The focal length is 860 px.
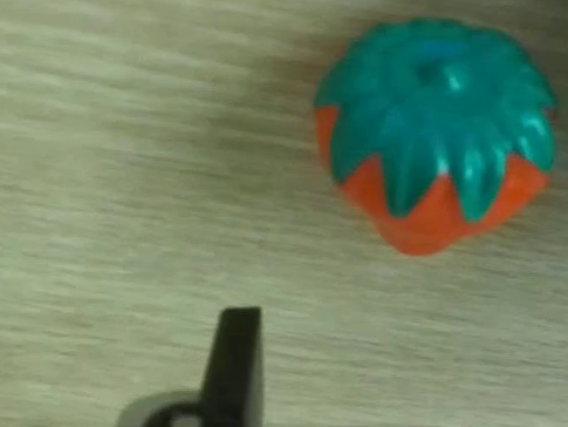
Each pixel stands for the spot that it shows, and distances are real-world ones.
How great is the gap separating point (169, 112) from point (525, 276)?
9.4cm

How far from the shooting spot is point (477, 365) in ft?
0.722

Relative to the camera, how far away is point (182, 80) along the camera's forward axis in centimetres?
18.3

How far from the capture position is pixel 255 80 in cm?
18.3

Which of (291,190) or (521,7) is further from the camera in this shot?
(291,190)

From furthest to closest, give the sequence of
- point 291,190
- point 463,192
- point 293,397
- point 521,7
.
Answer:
1. point 293,397
2. point 291,190
3. point 521,7
4. point 463,192

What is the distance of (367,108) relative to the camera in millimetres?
152

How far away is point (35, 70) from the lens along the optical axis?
18.2 centimetres

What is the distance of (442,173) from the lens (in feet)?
0.476

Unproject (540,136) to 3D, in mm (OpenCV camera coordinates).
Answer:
(46, -14, 150)

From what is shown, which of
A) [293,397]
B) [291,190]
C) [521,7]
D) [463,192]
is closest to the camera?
[463,192]

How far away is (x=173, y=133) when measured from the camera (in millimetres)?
189

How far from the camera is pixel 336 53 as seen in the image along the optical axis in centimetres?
18.0

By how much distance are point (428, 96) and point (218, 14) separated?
5.0 cm

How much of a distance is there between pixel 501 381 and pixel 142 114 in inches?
4.55

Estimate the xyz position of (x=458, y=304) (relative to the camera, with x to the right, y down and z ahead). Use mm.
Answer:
(44, 23, 211)

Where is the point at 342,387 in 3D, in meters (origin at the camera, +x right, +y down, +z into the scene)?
(0.016, 0.046, 0.224)

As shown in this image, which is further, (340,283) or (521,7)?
(340,283)

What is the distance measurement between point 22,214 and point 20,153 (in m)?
0.015

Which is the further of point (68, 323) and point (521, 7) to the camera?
point (68, 323)

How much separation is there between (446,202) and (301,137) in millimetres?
51

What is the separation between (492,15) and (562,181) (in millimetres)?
44

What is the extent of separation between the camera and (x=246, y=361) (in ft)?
0.439
